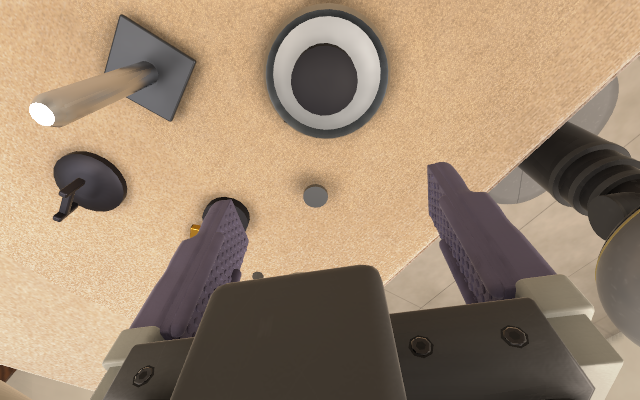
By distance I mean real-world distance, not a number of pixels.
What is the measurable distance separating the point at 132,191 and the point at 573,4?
0.69 m

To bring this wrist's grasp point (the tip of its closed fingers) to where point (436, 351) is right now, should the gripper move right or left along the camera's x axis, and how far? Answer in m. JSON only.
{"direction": "right", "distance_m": 0.017}

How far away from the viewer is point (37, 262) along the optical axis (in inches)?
25.00

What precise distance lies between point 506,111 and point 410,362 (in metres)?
0.50

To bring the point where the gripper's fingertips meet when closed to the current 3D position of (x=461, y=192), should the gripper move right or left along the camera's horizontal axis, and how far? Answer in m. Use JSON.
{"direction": "right", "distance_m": 0.048}

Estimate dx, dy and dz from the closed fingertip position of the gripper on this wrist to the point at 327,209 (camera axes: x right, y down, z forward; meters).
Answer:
(0.008, 0.014, 0.400)

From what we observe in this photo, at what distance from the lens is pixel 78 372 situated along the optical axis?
33.45 inches

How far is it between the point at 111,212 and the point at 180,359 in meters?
0.60

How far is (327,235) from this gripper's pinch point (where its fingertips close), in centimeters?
43.6

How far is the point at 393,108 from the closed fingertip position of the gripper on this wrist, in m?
0.35

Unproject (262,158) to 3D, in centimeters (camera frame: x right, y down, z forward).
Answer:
(-9.3, -6.7, 50.7)

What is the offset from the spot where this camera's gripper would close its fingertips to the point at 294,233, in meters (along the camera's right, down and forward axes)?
(-0.053, 0.060, 0.429)

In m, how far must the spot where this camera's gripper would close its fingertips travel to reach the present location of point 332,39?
0.33

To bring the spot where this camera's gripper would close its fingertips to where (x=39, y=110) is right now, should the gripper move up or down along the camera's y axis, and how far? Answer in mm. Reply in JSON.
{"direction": "up", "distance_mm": 78}

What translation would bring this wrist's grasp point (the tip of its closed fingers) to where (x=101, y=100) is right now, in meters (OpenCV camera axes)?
(-0.226, -0.103, 0.158)

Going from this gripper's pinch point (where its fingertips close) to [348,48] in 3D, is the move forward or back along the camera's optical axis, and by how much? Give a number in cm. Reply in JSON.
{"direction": "forward", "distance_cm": 25.6}

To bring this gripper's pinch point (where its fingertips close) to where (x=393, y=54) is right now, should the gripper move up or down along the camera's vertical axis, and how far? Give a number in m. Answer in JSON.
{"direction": "up", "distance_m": 0.199}

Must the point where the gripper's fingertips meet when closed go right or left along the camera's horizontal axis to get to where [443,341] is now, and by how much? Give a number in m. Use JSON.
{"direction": "right", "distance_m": 0.019}

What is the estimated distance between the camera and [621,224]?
0.50m

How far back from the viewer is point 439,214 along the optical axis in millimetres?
137
